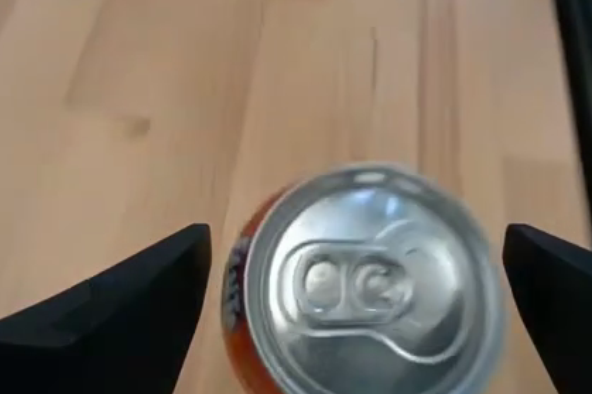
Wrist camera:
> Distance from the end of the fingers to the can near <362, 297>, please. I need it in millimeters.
19mm
